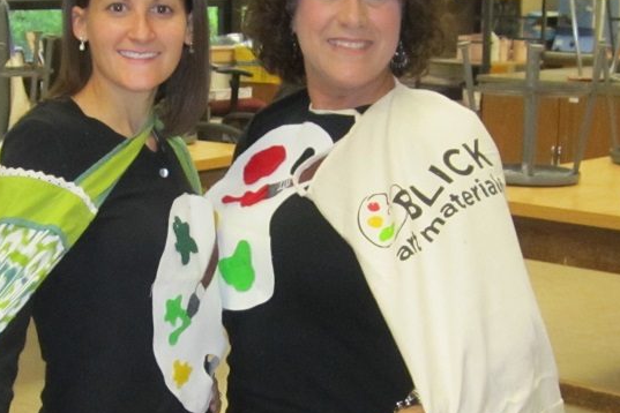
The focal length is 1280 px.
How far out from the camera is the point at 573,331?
495cm

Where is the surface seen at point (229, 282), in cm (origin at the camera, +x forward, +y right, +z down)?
(163, -10, 10)

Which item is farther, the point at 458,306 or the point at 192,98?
the point at 192,98

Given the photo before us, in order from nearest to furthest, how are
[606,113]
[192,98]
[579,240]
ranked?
[192,98] → [579,240] → [606,113]

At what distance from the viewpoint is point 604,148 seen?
21.1 feet

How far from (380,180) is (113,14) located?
1.39 ft

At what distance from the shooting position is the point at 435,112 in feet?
5.09

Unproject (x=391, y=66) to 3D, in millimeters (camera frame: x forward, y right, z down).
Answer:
(1750, 111, -191)

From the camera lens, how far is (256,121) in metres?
1.78

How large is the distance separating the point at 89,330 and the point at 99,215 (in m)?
0.14

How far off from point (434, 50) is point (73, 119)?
50 centimetres

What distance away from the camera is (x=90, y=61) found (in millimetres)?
1697

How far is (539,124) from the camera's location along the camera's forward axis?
21.6 feet

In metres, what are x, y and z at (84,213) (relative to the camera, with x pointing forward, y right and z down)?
(1.54, -0.27, 0.01)

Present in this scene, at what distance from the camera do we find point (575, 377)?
4367mm

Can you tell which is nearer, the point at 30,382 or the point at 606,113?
the point at 30,382

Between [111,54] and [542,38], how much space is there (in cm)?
746

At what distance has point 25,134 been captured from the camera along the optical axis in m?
1.56

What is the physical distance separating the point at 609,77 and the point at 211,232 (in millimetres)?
3102

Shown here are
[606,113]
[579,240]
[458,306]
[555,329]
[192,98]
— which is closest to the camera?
[458,306]

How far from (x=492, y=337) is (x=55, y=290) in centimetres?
53

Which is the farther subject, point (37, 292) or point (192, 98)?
point (192, 98)

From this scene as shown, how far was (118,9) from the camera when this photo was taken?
1.65m
